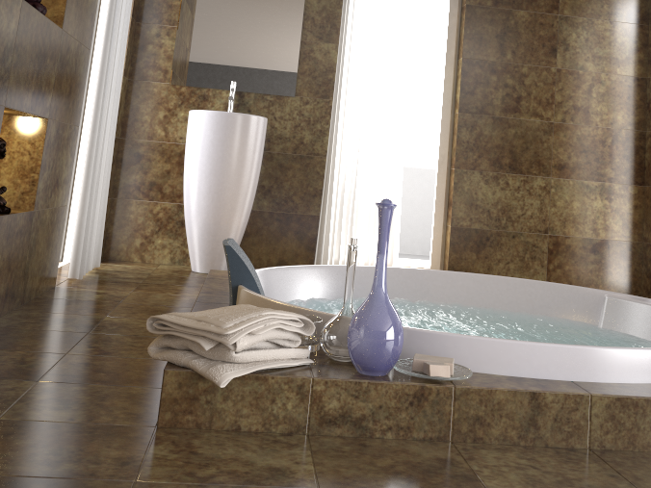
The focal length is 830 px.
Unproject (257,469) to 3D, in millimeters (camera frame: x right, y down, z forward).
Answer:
(-129, 425, 1800)

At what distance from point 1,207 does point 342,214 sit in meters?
2.51

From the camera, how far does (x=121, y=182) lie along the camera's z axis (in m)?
5.11

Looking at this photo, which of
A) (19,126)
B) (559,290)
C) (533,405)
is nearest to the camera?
(533,405)

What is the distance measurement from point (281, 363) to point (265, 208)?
3185 mm

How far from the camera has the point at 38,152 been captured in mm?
3319

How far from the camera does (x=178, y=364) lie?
6.70 ft

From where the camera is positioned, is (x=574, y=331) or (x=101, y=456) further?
(x=574, y=331)

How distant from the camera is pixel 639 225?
5.41m

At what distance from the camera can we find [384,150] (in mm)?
5206

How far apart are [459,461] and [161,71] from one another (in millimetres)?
3707

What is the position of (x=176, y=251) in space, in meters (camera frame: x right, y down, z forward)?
(-0.88, 0.03, 5.18)

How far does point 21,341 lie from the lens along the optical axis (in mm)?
2777

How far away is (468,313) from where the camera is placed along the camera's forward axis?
3586 mm

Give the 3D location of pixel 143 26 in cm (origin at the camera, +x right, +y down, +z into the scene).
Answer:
(-113, -132, 504)

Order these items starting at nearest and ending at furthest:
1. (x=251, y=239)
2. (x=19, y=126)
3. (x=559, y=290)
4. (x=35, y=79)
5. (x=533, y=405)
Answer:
1. (x=533, y=405)
2. (x=35, y=79)
3. (x=19, y=126)
4. (x=559, y=290)
5. (x=251, y=239)

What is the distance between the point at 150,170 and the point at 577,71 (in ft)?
9.15

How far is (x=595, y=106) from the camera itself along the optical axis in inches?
210

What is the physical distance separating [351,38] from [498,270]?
67.7 inches

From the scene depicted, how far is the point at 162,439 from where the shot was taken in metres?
1.94

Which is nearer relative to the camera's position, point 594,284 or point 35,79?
point 35,79

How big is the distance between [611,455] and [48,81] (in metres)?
2.35

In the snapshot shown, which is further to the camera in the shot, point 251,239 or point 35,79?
point 251,239
